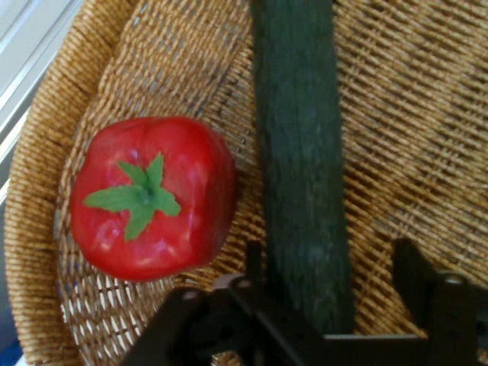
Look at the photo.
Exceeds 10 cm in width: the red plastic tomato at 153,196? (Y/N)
N

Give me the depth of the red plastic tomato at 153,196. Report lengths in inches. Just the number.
7.4

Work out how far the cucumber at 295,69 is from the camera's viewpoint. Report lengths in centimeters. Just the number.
18.7

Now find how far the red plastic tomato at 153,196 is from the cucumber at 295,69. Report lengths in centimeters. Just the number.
7.8

